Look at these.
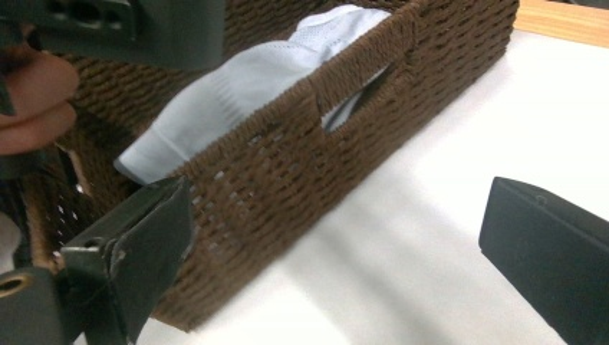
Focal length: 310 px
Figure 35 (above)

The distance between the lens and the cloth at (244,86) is 25.2 cm.
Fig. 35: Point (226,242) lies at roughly 18.9 cm from the camera.
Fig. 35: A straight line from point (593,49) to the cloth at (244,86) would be 31.7 cm long.
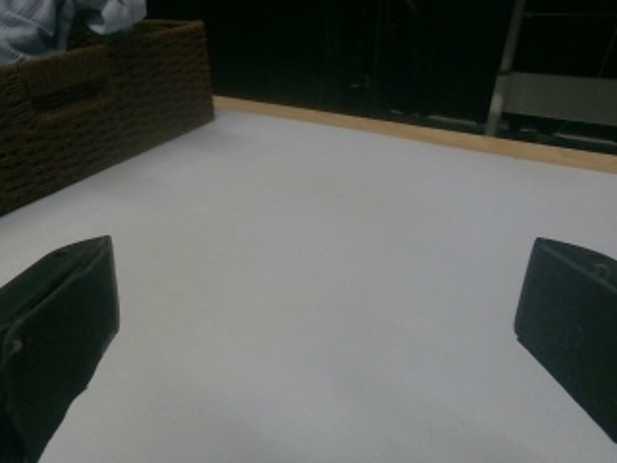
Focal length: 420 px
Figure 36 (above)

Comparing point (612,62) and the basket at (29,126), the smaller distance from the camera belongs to the basket at (29,126).
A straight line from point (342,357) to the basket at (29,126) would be 33.9 cm long.
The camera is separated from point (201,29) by 48.8 cm.
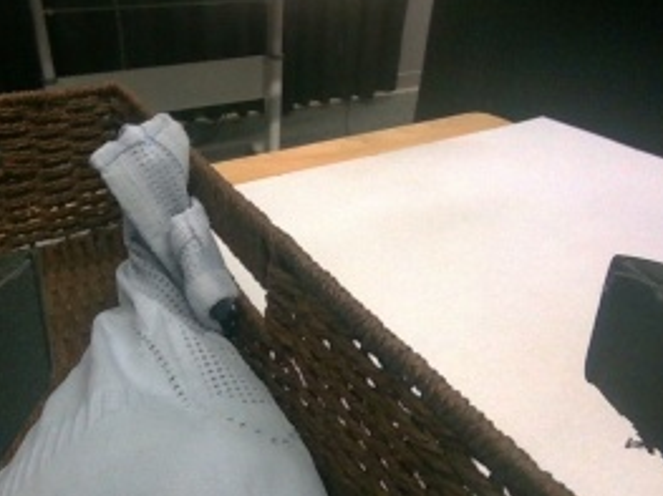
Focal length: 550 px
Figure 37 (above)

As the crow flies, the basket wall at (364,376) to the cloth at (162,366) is 9.1 cm.
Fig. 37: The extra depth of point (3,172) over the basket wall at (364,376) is 16.7 cm.
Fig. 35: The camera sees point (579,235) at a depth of 6.1 cm.
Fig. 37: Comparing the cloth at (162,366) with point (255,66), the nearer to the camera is the cloth at (162,366).
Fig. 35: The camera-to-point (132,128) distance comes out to 36.6 cm.
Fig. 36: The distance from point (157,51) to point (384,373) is 40.6 cm.
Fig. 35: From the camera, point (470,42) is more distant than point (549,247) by 18.2 cm.
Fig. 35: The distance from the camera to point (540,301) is 7.0 cm.
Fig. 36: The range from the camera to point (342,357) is 22.6 cm.
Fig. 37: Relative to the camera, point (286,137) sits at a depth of 234.2 cm.
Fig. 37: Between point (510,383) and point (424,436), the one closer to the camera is point (424,436).
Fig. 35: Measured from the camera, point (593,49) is 28.4 cm away.
